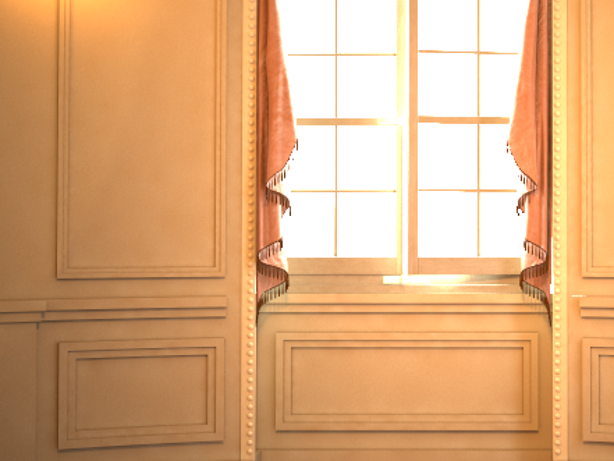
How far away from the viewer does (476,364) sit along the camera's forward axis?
563 centimetres

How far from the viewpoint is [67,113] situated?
535 cm

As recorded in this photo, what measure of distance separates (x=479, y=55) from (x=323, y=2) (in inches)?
30.2

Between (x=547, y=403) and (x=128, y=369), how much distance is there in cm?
187

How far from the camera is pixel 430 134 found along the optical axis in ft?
18.3

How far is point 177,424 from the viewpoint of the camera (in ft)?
17.9

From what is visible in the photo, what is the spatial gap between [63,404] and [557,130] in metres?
2.39

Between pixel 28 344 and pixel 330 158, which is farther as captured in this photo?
pixel 330 158

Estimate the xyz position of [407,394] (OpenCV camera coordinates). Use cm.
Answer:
(46, 75, 567)

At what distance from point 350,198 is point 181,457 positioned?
1364 millimetres

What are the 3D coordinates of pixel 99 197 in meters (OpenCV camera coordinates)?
(-0.87, -0.14, 5.40)

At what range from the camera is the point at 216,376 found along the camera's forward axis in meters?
5.46

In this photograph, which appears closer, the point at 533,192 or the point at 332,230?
the point at 533,192

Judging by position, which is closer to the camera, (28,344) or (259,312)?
(28,344)

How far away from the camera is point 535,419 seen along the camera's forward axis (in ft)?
18.3

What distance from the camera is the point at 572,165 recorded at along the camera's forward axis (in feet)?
17.4

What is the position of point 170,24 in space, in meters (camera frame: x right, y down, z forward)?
(-0.58, -0.89, 5.46)

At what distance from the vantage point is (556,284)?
5315 millimetres

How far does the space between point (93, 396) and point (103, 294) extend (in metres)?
0.43

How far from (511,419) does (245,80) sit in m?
1.94

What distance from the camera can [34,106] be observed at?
5.32 meters
